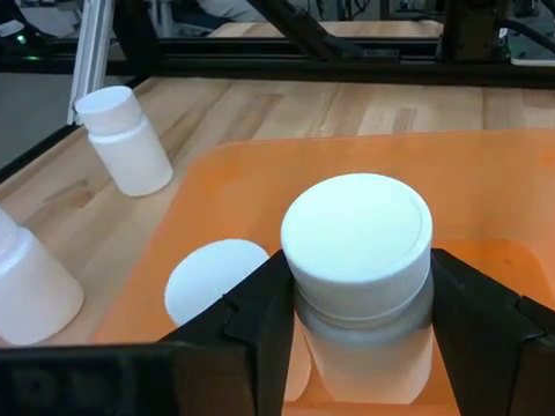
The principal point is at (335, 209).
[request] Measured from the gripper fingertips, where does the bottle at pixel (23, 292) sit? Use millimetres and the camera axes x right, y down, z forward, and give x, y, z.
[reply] [-156, 23, 67]
